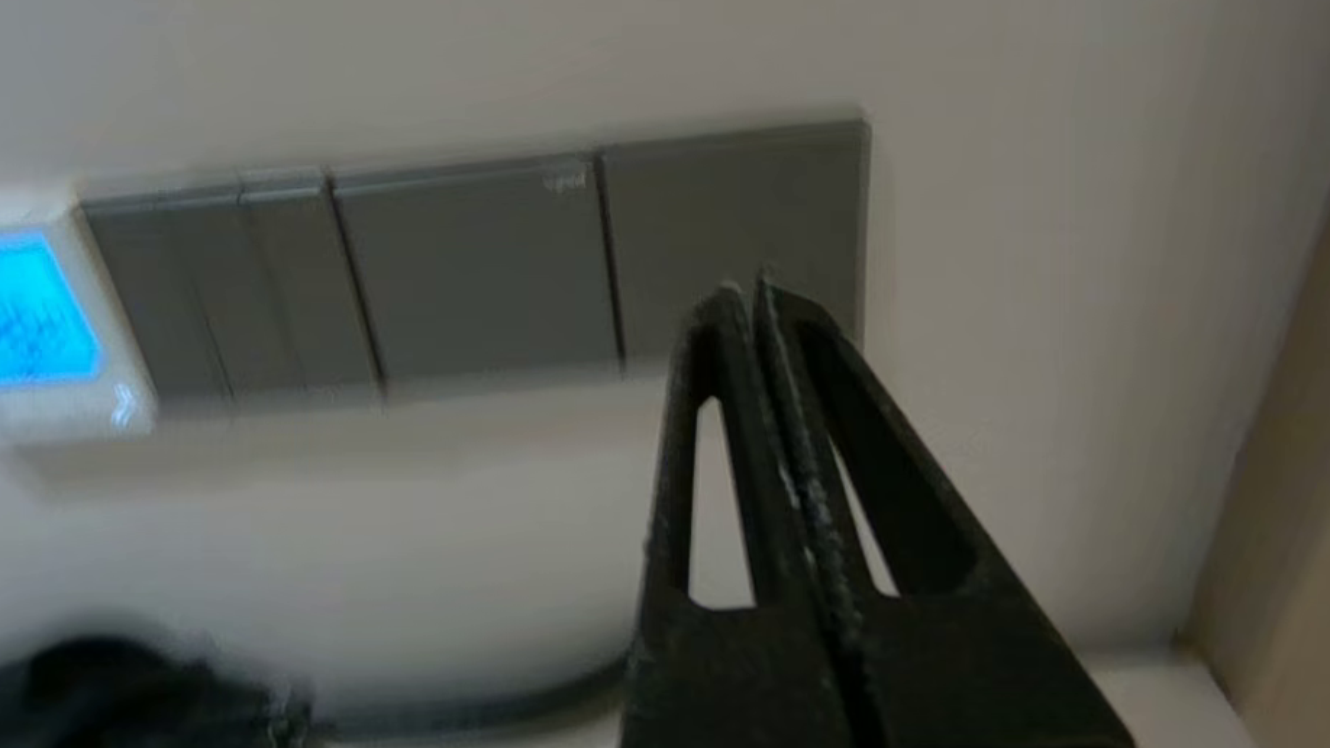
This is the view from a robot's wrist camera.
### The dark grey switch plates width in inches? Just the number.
3.3

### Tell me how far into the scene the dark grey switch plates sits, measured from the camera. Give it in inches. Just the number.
12.3

